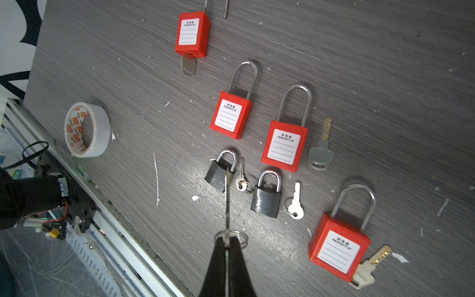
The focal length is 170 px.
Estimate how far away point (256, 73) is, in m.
0.195
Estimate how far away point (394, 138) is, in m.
0.160
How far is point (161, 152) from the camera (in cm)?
26.2
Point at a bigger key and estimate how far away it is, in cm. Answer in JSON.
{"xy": [320, 154], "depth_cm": 18.1}
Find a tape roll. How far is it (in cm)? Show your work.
Position in the image: (101, 125)
Endpoints: (87, 103), (87, 157)
Span in the image = 157 - 103 = 54 px
True span ~ 8.9 cm
Depth = focal length * true span / span in the image = 170 * 8.9 / 54 = 28.0 cm
